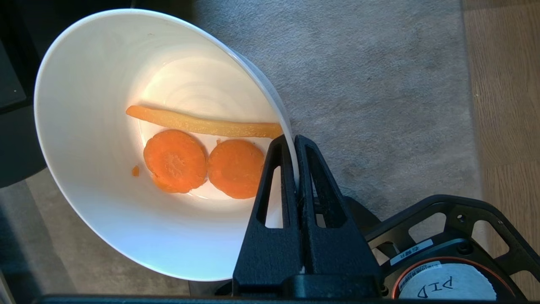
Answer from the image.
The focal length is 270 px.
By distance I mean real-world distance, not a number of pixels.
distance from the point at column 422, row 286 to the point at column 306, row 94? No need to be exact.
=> 57cm
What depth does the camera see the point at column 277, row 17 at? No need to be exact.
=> 68cm
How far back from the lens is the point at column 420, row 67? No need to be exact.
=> 65cm
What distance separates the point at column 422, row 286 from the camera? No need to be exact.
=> 22cm
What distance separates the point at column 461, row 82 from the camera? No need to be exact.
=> 65cm
